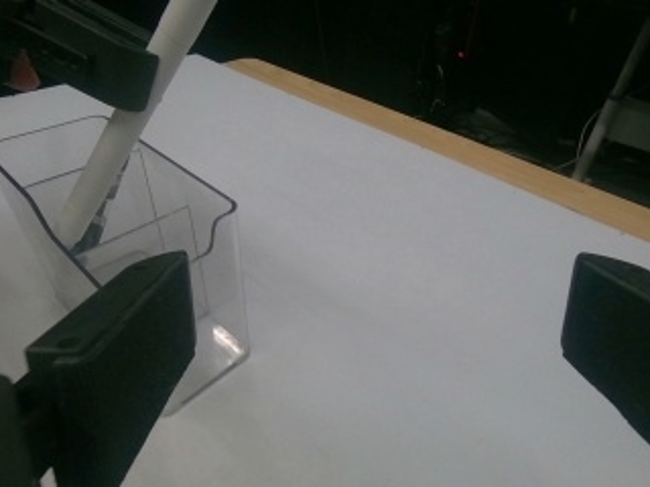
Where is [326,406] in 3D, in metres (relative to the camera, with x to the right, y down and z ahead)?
(0.001, 0.085, 0.228)

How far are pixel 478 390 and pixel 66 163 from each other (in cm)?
25.9

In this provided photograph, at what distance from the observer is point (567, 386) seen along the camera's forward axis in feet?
0.799

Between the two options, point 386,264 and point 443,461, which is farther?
point 386,264

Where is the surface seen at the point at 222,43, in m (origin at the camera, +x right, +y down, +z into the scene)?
(-0.278, -0.543, 1.195)

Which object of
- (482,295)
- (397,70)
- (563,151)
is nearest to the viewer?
(482,295)

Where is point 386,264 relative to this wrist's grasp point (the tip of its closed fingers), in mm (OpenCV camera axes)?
(35, 9, 205)

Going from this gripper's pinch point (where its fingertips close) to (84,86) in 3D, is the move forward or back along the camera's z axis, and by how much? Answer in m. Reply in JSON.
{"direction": "forward", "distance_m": 0.044}

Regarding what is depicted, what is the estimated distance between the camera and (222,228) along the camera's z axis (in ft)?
0.603

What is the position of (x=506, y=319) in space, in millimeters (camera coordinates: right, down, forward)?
(116, 49, 281)

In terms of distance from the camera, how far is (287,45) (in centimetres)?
140.9

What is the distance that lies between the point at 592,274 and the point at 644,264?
313 millimetres

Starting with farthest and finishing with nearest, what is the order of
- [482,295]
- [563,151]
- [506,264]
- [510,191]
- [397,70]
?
[563,151], [397,70], [510,191], [506,264], [482,295]

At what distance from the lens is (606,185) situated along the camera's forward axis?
1.797 metres

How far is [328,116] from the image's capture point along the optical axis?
0.514 m

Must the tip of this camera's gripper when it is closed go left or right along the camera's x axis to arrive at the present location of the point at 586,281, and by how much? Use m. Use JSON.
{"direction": "right", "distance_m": 0.040}

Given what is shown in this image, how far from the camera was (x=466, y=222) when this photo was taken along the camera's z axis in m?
0.362

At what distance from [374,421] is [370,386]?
20 millimetres

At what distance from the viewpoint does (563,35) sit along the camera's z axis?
5.547 feet

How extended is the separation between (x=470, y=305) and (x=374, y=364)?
3.25 inches

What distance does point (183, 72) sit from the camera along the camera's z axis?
0.603 metres

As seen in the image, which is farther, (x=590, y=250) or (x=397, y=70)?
(x=397, y=70)

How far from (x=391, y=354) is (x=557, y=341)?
0.345 ft

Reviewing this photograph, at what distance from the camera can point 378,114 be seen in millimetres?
573

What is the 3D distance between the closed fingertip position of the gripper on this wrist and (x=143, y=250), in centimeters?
13.5

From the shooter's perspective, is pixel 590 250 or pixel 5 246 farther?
pixel 590 250

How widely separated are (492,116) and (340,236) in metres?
2.047
